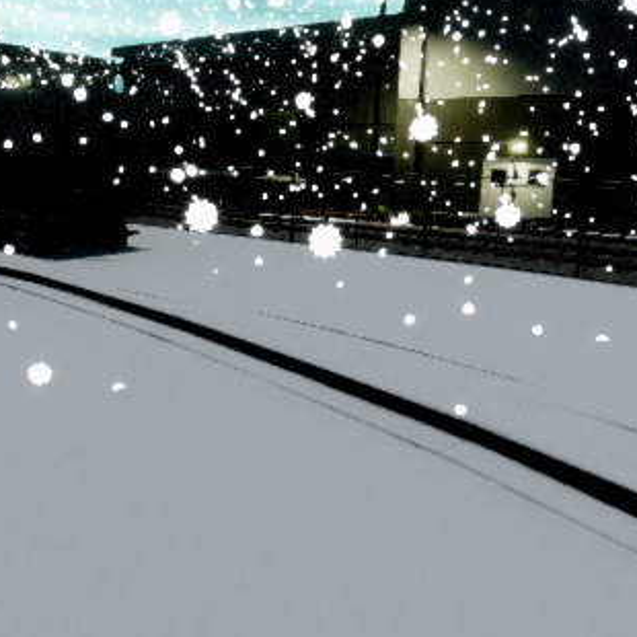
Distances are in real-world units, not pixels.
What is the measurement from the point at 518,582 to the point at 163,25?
4045 millimetres

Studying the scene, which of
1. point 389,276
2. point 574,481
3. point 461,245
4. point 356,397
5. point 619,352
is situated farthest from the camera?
point 461,245

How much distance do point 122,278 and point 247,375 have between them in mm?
5497

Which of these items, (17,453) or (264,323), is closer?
(17,453)

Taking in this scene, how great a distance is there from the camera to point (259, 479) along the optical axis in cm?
544

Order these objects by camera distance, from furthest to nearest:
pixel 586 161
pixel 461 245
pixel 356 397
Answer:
pixel 586 161 → pixel 461 245 → pixel 356 397

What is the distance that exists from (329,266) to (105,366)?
7294mm

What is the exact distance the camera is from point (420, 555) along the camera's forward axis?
455cm

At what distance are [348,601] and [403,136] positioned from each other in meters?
28.3

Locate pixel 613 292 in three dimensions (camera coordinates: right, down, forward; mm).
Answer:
(5765, -519, 13525)

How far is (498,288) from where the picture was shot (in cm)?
1262

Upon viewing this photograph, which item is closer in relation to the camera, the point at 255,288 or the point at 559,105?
the point at 255,288

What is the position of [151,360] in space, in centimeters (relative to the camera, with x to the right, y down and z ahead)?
(-220, 55, 840)

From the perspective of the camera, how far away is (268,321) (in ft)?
30.8

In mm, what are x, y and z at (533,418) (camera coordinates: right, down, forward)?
(1997, 937, 6422)

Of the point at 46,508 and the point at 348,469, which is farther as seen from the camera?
the point at 348,469

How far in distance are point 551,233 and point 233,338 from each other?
15.0 metres

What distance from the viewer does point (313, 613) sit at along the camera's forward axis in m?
3.92

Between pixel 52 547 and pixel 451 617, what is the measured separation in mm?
2614

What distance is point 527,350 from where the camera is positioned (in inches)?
339

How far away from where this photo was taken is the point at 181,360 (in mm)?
8457

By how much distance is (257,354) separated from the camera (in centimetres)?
851

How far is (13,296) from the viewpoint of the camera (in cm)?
1173
